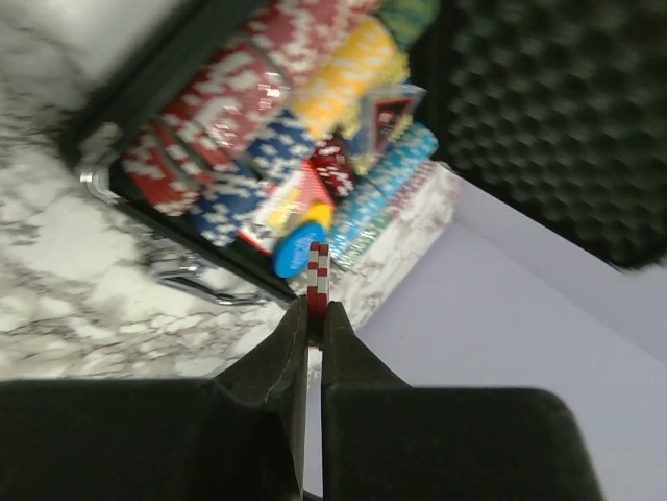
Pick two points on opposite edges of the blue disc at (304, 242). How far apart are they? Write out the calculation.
Actual span ≈ 4.8 cm
Edge pixels: (275, 272), (321, 226)
Span in pixels = √((321 - 275)² + (272 - 226)²) = 65 px
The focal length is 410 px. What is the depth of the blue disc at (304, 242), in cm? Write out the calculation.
Distance from the camera = focal length · actual span / span in pixels = 410 · 4.8 / 65 = 30.3 cm
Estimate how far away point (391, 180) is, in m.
0.348
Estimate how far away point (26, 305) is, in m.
0.204
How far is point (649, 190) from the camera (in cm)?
27.5
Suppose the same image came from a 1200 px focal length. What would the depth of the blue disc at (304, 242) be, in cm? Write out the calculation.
Distance from the camera = focal length · actual span / span in pixels = 1200 · 4.8 / 65 = 88.6 cm
